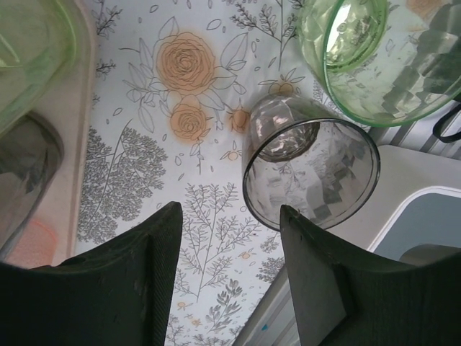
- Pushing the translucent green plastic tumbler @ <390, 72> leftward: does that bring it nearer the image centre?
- yes
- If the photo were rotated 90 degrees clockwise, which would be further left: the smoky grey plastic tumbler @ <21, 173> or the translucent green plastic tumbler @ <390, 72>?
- the smoky grey plastic tumbler
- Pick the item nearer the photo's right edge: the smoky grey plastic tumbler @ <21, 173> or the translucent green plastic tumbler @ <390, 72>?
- the translucent green plastic tumbler
